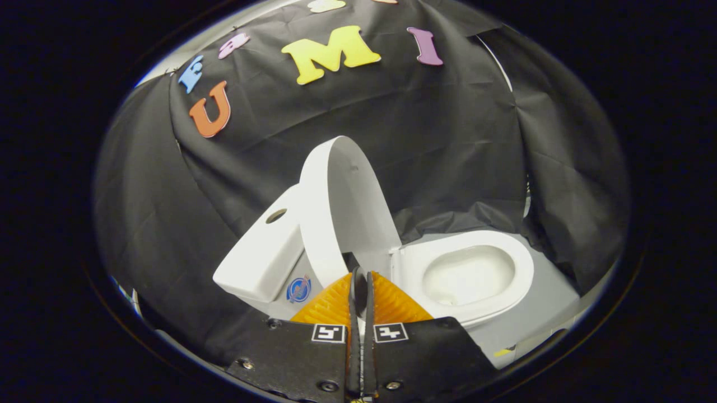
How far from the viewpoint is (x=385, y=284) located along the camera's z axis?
119mm

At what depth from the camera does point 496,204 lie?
92.1 cm

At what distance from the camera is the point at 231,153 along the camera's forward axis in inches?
30.06

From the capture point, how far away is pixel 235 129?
2.272 feet

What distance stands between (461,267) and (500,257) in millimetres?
140

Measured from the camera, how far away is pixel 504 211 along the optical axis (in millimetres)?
889

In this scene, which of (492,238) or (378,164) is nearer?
(492,238)

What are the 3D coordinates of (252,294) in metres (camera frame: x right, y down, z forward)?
(-0.121, 0.112, 0.143)

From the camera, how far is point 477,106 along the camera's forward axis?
0.667 metres

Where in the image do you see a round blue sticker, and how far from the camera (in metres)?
(298,289), 0.202 metres

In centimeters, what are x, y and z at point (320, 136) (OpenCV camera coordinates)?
(-20.7, -37.2, 79.8)

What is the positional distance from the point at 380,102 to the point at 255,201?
922 millimetres

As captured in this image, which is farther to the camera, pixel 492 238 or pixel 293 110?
pixel 293 110

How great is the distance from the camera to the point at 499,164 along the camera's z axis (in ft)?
2.605

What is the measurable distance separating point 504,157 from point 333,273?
109.8 cm

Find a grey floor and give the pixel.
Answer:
(540,316)

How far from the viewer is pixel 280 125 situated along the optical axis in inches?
28.83

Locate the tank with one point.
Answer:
[262,254]

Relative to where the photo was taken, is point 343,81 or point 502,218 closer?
point 343,81

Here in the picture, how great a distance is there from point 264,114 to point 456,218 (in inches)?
53.82
